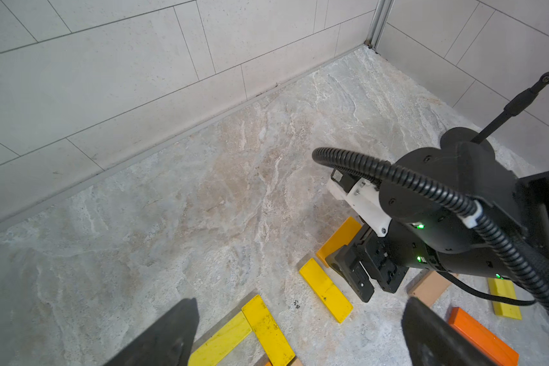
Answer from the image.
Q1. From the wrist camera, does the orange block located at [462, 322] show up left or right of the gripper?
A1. right

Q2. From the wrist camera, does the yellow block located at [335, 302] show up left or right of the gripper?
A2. right

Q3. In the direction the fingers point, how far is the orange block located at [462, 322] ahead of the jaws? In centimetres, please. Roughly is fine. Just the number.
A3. 14

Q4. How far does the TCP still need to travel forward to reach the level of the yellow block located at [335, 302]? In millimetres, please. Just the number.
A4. 145

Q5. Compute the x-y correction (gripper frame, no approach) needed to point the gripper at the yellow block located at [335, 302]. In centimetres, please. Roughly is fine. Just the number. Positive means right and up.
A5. [5, -20]

